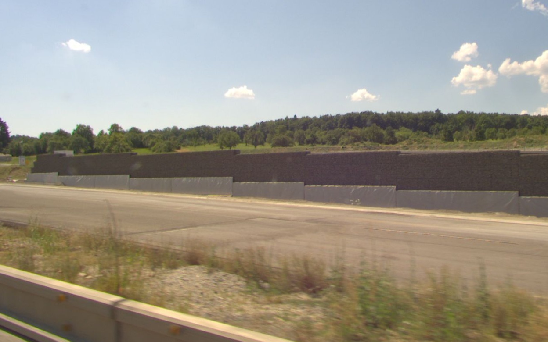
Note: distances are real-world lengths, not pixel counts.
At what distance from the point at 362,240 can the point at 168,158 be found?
42.5 meters

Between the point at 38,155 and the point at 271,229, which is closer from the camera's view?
the point at 271,229

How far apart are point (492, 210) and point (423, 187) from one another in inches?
231

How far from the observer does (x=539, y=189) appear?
29274 millimetres

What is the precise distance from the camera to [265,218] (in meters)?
27.7

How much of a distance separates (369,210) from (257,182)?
1666 centimetres

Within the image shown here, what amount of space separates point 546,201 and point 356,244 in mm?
19225

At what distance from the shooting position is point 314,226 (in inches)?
939

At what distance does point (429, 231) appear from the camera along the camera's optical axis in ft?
72.9

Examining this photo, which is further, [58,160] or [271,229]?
[58,160]

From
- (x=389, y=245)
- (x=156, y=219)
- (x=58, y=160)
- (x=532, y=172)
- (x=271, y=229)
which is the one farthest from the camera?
(x=58, y=160)

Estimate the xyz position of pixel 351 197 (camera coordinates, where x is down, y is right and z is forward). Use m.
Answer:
(2.42, 7.16, 39.48)

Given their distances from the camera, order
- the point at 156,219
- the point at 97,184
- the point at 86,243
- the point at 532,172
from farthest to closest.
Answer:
the point at 97,184, the point at 532,172, the point at 156,219, the point at 86,243

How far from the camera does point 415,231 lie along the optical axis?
22.0m

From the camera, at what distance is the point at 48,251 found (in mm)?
12562

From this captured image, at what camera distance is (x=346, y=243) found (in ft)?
60.2

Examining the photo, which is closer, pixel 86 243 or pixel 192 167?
pixel 86 243

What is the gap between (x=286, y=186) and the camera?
4452 centimetres

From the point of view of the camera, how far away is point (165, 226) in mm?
23380

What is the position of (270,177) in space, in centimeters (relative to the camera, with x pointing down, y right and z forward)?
(69, -24, 4640)

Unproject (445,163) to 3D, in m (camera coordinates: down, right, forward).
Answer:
(-0.57, 14.07, 33.80)

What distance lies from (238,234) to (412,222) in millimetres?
11297

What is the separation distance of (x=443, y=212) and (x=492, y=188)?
476cm
